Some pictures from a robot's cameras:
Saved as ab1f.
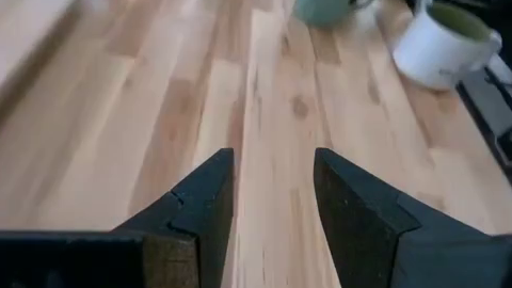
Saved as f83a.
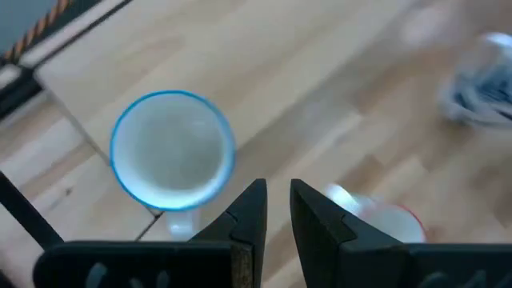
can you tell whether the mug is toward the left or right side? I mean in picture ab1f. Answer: Right.
